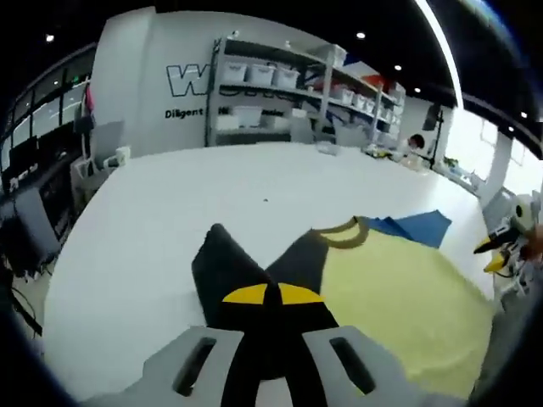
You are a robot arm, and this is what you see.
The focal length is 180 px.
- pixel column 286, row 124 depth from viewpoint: 2182 millimeters.
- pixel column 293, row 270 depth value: 232 millimeters.
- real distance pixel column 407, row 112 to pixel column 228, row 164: 5967 millimeters.
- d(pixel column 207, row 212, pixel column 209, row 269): 211 millimeters.
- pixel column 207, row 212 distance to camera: 340 millimeters.
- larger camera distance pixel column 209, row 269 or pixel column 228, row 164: Pixel column 228, row 164.
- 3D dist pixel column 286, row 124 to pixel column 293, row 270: 2248 millimeters.
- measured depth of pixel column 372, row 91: 2727 millimeters.
